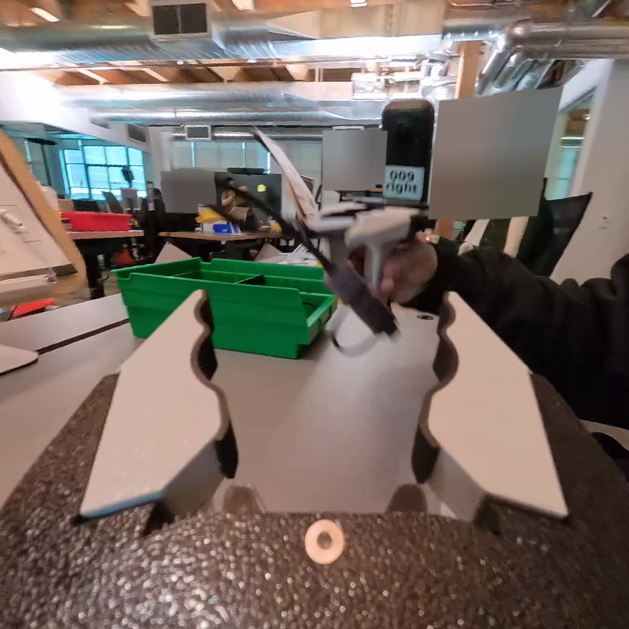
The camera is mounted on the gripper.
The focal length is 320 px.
Q: Ranking the green bin located at [234, 303] and pixel [118, 249] by distance from the camera, which comes out farther?
A: pixel [118, 249]
Q: Tell me how far into the scene pixel [100, 348] sits, measured from the camera.
A: 46.0cm
Q: Distance from camera to the table located at [317, 427]: does it exceed 20cm? Answer yes or no.
A: yes
Q: Checking: how far is pixel [420, 278] from my camera right now?
A: 32.2cm
Q: Say the depth of pixel [55, 50].
A: 387.6cm
